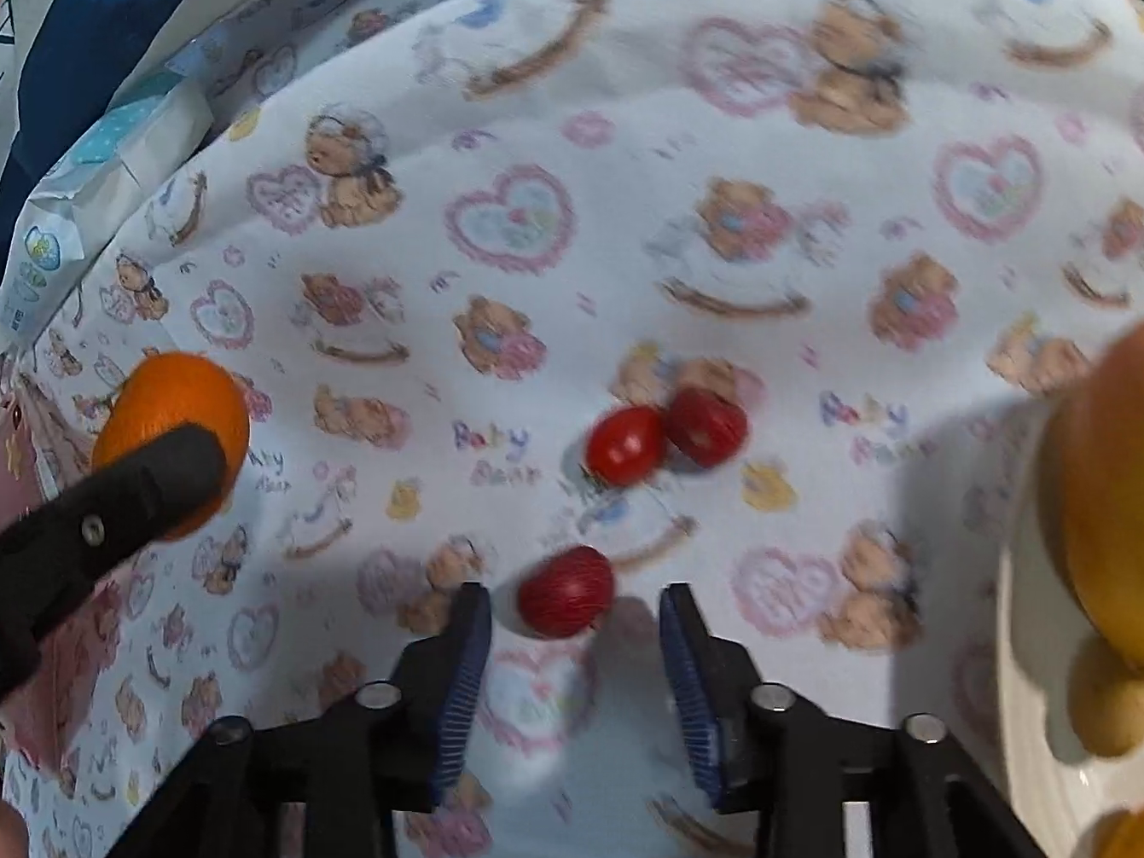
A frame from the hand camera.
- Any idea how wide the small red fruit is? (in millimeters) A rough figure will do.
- 29mm
